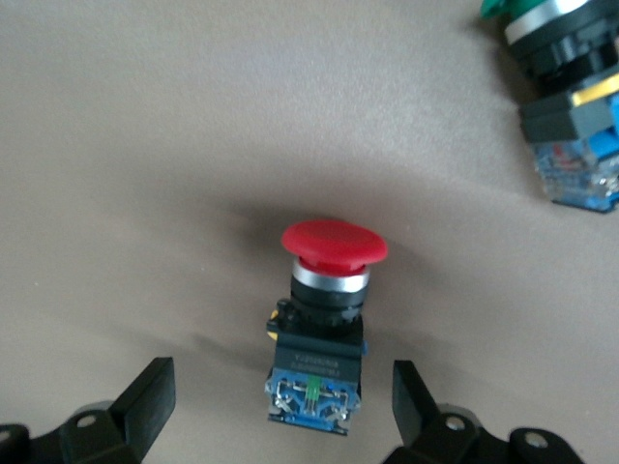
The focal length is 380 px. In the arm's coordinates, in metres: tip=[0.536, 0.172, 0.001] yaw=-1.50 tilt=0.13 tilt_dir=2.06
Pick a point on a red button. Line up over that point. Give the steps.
Red button: pixel (336, 248)
Spot straight below the gripper: (287, 369)
Error right in the image ≈ 0.022 m
Error up in the image ≈ 0.059 m
Image right, in the arm's axes = (cos(yaw), sin(yaw)) = (cos(-1.50), sin(-1.50)) = (0.071, -0.997)
Image up, in the arm's axes = (-sin(yaw), cos(yaw)) = (0.997, 0.071)
Move = error right · image right + error up · image up = 0.022 · (0.071, -0.997) + 0.059 · (0.997, 0.071) = (0.060, -0.018) m
Goal = tip + move = (0.536, 0.172) + (0.060, -0.018) = (0.596, 0.154) m
Distance to move = √(0.060² + (-0.018)²) = 0.063 m
Lined up already (within 0.02 m)? 0.063 ≥ 0.02, so no
